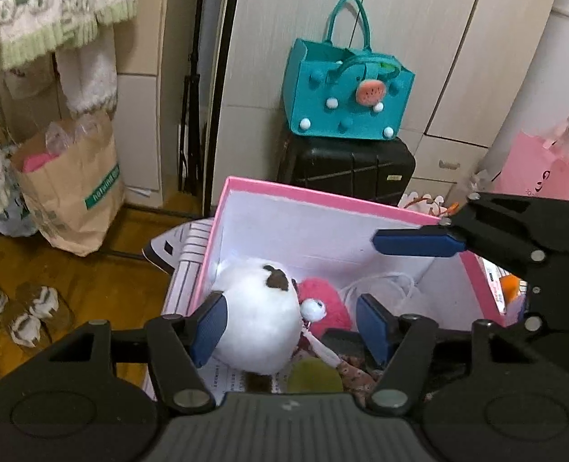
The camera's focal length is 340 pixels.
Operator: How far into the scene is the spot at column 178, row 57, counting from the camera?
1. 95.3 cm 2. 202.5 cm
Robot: 1. 95.3 cm
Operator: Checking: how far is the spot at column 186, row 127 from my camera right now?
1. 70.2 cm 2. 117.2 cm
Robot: 2. 117.2 cm
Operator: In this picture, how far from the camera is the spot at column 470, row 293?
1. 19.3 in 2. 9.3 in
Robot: 2. 9.3 in
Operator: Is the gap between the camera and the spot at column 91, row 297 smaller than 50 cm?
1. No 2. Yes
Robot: 1. No
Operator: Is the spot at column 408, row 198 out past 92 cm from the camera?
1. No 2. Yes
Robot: 2. Yes
